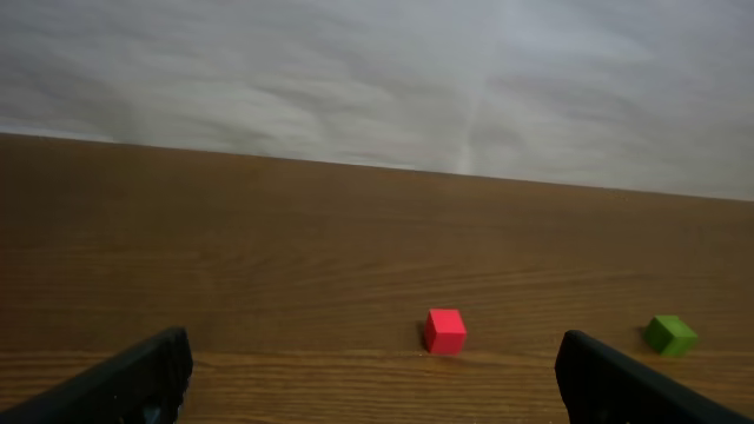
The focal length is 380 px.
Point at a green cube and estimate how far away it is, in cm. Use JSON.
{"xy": [672, 337], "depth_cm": 34.9}
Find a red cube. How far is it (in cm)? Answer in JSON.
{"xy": [443, 330], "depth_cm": 30.9}
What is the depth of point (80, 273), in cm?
34.3
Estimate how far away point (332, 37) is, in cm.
54.6
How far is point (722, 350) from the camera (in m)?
0.37
